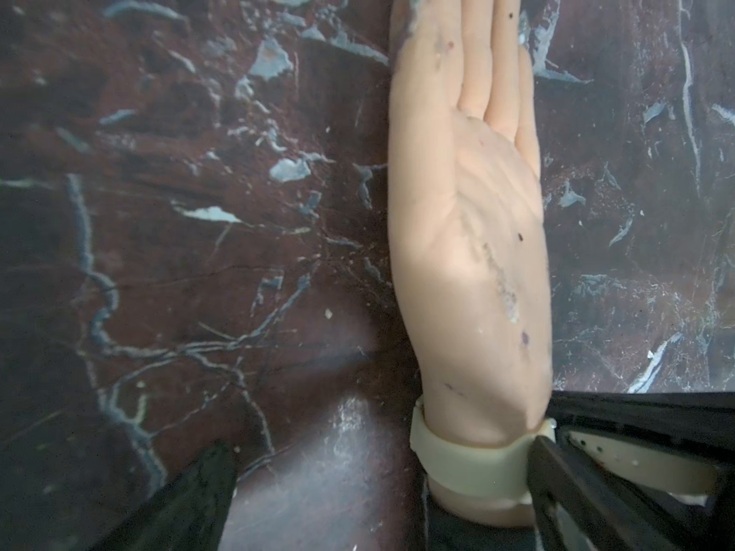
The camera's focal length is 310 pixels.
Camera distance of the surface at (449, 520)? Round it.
0.11 m
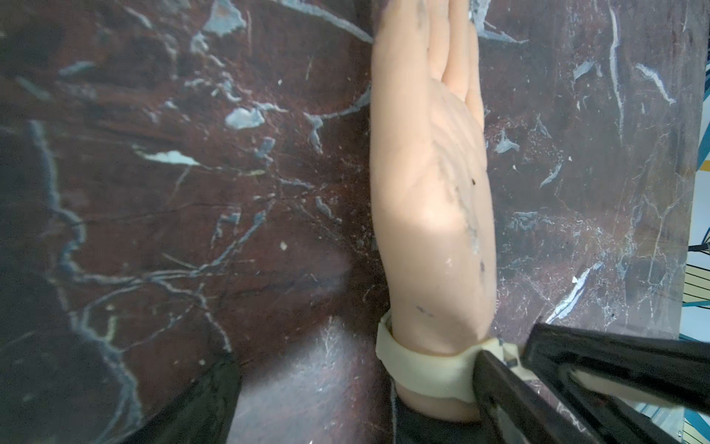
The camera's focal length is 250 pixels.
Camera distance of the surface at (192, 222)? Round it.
0.09 m
